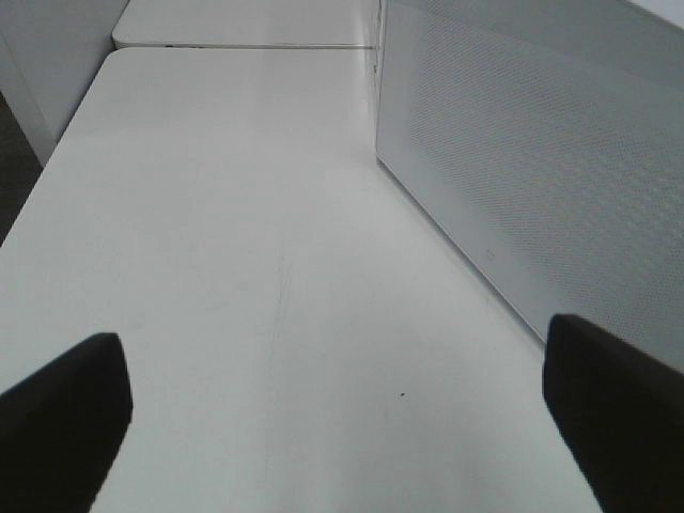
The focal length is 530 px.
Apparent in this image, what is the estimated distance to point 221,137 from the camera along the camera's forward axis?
0.58 metres

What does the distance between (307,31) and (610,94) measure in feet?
1.73

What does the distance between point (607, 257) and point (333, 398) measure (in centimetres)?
20.4

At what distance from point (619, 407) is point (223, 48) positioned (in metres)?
0.69

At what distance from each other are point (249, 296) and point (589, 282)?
0.838ft

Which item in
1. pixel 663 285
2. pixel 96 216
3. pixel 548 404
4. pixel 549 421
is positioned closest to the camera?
pixel 548 404

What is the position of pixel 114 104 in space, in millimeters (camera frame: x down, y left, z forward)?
(-150, 261, 617)

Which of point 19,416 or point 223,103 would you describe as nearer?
point 19,416

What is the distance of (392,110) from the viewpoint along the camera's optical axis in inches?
18.91

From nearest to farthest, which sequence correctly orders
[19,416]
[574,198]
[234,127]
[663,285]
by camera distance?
[19,416] → [663,285] → [574,198] → [234,127]

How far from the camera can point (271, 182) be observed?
53.0cm

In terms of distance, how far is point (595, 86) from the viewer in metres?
0.28

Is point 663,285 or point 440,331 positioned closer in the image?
point 663,285

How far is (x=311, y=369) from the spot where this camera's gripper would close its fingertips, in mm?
284

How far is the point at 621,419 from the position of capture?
0.09 m

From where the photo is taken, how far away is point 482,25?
1.112 ft

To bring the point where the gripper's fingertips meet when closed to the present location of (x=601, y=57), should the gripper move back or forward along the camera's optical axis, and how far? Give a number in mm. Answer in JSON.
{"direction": "forward", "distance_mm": 151}

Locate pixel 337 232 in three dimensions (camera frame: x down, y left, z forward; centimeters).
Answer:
(-0.1, 0.3, 48.5)

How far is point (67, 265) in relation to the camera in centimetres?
46.1

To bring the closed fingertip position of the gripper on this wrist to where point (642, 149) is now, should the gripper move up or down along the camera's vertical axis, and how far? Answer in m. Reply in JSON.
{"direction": "up", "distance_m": 0.074}

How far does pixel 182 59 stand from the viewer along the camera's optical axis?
0.68 meters

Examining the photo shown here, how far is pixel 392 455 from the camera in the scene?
0.35 m

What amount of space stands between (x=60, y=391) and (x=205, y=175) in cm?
46.0

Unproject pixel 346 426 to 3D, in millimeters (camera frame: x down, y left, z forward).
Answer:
(134, -5, 367)

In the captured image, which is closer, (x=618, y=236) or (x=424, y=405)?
(x=618, y=236)

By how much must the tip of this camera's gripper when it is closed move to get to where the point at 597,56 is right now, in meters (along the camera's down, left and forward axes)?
(-0.122, -0.132, 0.152)

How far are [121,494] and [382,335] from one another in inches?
8.15
